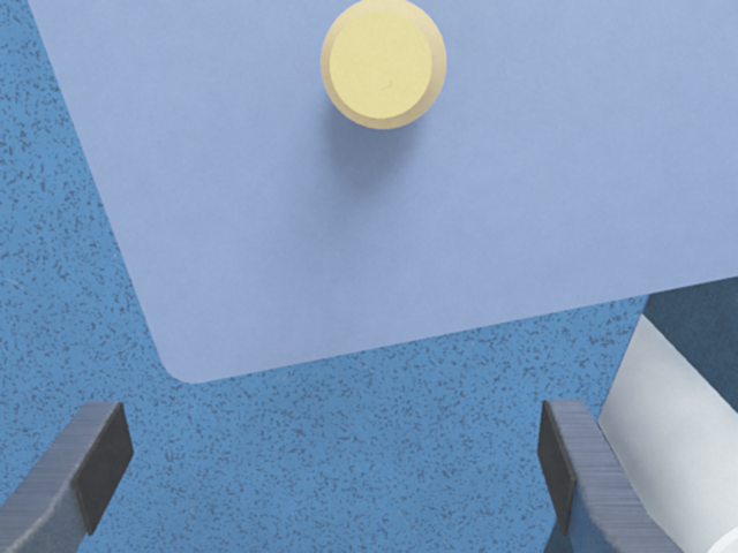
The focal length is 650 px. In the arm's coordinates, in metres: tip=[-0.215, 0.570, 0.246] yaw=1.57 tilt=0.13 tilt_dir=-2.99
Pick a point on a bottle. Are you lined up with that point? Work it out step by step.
Bottle: pixel (383, 62)
Going straight down, the gripper lands at: (375, 189)
Offset right in the image ~ 0.007 m
Offset up in the image ~ 0.059 m
Image right, in the arm's axes = (cos(yaw), sin(yaw)) = (cos(1.57), sin(1.57)) = (0.001, 1.000)
Image up, in the arm's axes = (-sin(yaw), cos(yaw)) = (-1.000, 0.001)
Move = offset right * image right + offset up * image up = 0.007 * (0.001, 1.000) + 0.059 * (-1.000, 0.001) = (-0.059, 0.007) m
Target = tip + move = (-0.215, 0.570) + (-0.059, 0.007) = (-0.274, 0.577) m
Distance to move = sqrt((-0.059)**2 + 0.007**2) = 0.059 m
Lined up (within 0.02 m)? 0.059 >= 0.02, so no
